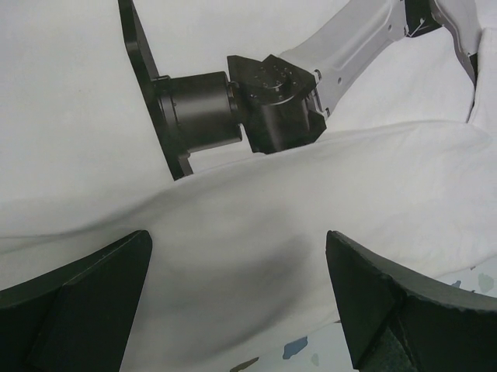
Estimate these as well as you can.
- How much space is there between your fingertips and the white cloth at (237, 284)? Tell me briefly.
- The distance from the fingertips to the white cloth at (237, 284) is 0.035m.
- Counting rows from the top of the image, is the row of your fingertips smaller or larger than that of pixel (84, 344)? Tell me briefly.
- The row number is smaller for the fingertips.
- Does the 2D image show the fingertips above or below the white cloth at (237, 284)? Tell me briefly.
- In the 2D image, the fingertips are above the white cloth at (237, 284).
